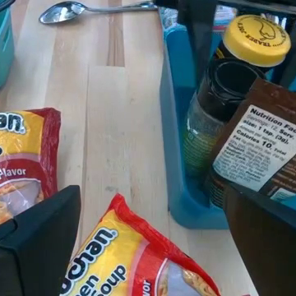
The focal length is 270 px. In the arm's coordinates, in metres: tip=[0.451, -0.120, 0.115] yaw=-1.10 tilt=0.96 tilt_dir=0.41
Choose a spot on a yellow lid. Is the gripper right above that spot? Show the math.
Yellow lid: at (259, 36)
Where the gripper would land: (135, 251)
Error right in the picture ≈ 0.084 m
Error up in the picture ≈ 0.134 m
Picture right, in the arm's axes = (cos(yaw), sin(yaw)) = (cos(-1.10), sin(-1.10)) = (0.454, -0.891)
Picture up, in the arm's axes = (-sin(yaw), cos(yaw)) = (0.891, 0.454)
Move = error right × picture right + error up × picture up = 0.084 × (0.454, -0.891) + 0.134 × (0.891, 0.454) = (0.158, -0.014) m
Target = tip + move = (0.451, -0.120) + (0.158, -0.014) = (0.609, -0.134) m
Length of the move = √(0.158² + (-0.014)²) = 0.159 m
Lined up (within 0.02 m)? 0.159 ≥ 0.02, so no
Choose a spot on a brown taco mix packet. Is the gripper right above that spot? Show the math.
Brown taco mix packet: at (287, 149)
Where the gripper would land: (135, 251)
Error right in the picture ≈ 0.091 m
Error up in the picture ≈ 0.050 m
Picture right, in the arm's axes = (cos(yaw), sin(yaw)) = (cos(-1.10), sin(-1.10)) = (0.454, -0.891)
Picture up, in the arm's axes = (-sin(yaw), cos(yaw)) = (0.891, 0.454)
Move = error right × picture right + error up × picture up = 0.091 × (0.454, -0.891) + 0.050 × (0.891, 0.454) = (0.086, -0.058) m
Target = tip + move = (0.451, -0.120) + (0.086, -0.058) = (0.537, -0.178) m
Length of the move = √(0.086² + (-0.058)²) = 0.104 m
Lined up (within 0.02 m)? 0.104 ≥ 0.02, so no
